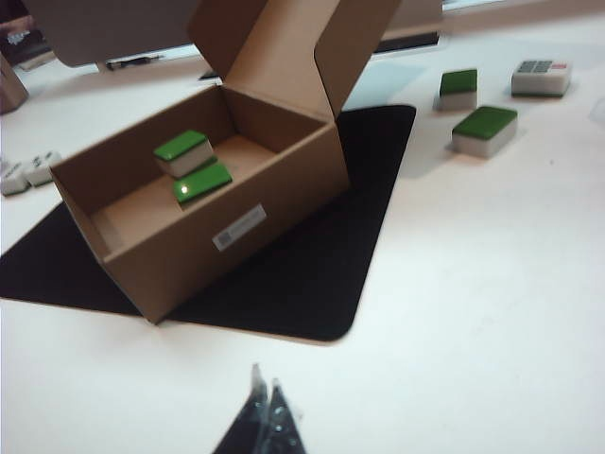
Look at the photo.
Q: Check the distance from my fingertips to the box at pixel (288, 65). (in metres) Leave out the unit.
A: 0.353
